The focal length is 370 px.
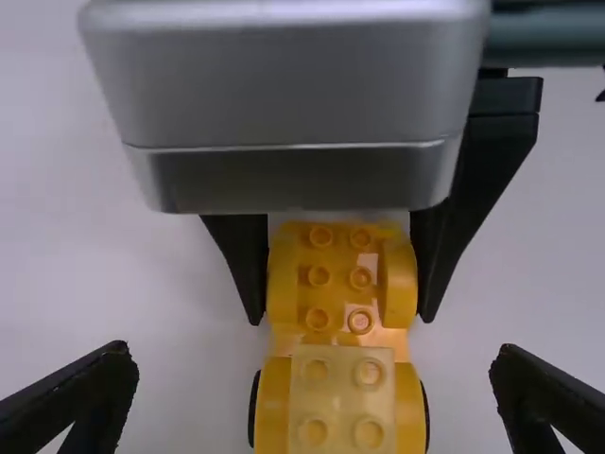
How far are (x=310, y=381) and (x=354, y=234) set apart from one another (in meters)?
0.06

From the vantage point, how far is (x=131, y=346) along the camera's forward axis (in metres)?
0.16

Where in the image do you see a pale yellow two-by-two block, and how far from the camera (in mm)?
(342,398), 113 mm

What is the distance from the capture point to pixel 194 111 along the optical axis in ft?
0.14

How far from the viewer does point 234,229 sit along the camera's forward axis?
0.12 meters

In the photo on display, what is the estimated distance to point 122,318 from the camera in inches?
6.30

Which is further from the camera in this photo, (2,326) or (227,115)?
(2,326)

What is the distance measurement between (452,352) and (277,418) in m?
0.08

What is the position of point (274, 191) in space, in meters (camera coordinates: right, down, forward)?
(-0.005, -0.006, 0.052)

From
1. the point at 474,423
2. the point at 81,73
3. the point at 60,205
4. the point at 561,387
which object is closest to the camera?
the point at 561,387

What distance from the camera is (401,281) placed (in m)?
0.14

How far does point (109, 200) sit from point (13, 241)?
47 millimetres

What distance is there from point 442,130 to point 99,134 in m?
0.20

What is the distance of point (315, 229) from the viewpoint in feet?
0.49

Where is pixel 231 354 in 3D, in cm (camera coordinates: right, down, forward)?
(-3.3, 5.2, 15.5)

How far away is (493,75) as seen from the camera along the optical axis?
3.70 inches

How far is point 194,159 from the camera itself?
0.05 metres
